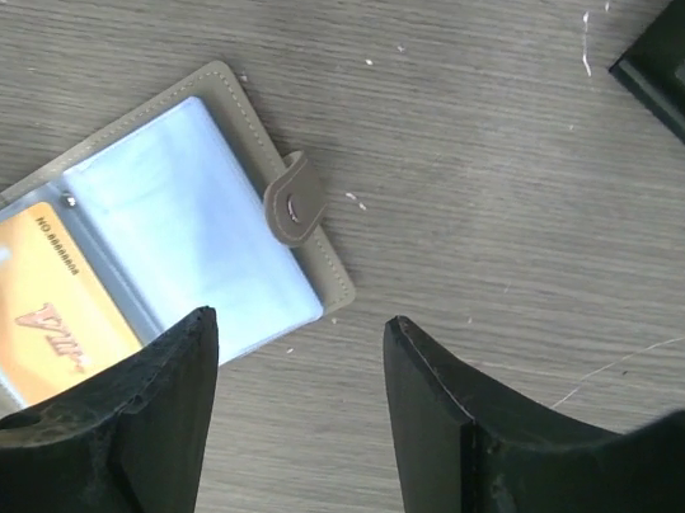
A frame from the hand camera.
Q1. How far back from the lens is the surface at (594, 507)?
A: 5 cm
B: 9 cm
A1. A

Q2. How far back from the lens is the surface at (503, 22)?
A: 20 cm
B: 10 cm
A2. A

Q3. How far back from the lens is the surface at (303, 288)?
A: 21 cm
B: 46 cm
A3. A

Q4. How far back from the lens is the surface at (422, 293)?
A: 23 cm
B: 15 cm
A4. A

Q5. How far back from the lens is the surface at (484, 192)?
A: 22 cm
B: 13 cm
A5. A

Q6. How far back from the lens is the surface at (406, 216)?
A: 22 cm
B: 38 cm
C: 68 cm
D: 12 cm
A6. A

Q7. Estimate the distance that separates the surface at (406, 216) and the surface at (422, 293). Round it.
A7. 3 cm.

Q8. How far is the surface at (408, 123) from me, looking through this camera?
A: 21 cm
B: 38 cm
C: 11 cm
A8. A

